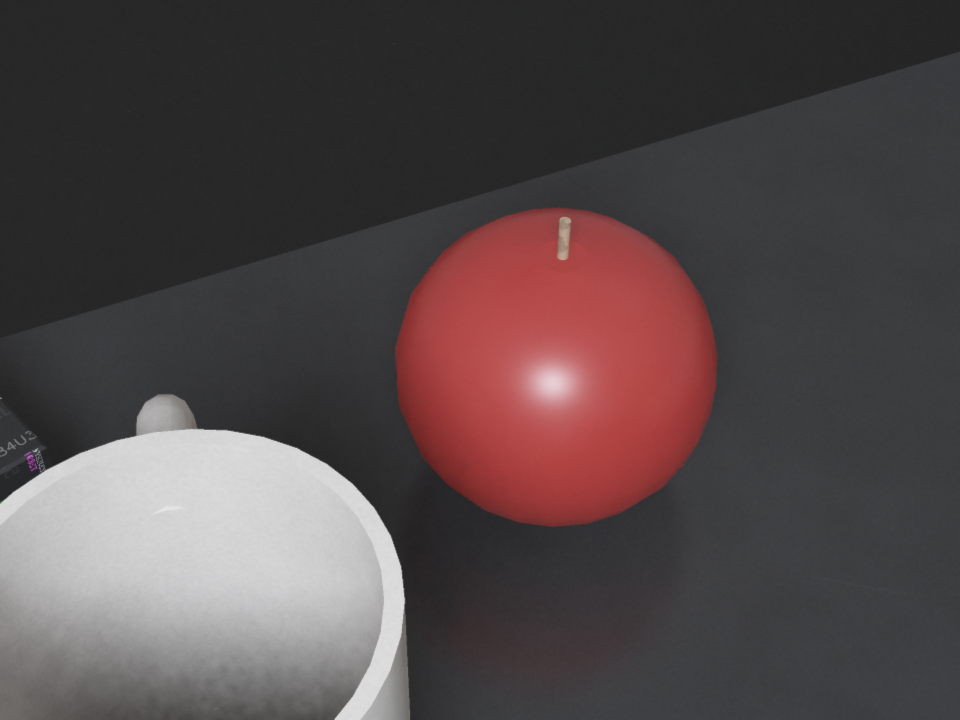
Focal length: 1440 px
What is the distance between the camera and the spot at pixel (x=17, y=474)? Reply in plain English.
Around 331 millimetres.
Find the distance between the spot at pixel (x=63, y=522) and the camera. Reply in plain English.
The spot at pixel (x=63, y=522) sits about 235 millimetres away.
How much is the distance from the mug at pixel (x=198, y=585) to the spot at pixel (x=63, y=522)? Reply in plain English.
That's roughly 35 millimetres.
